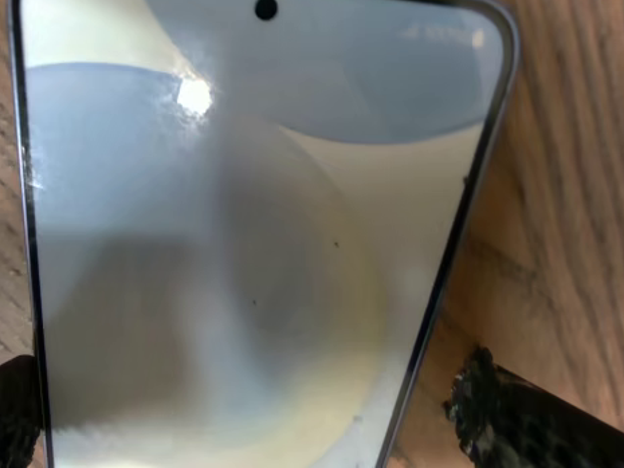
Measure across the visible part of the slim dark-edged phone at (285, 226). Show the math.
True size ≈ 8.6 cm
Edge pixels: (27, 226), (463, 226)
Size in the image = 463 − 27 = 436 px
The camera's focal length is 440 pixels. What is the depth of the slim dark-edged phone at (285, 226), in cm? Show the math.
Distance = focal length × true size ÷ size in the image = 440 × 8.6 ÷ 436 = 8.7 cm
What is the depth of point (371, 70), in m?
0.074
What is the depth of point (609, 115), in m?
0.078
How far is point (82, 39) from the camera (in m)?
0.073
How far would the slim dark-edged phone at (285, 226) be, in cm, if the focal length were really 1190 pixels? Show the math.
Distance = focal length × true size ÷ size in the image = 1190 × 8.6 ÷ 436 = 23.5 cm
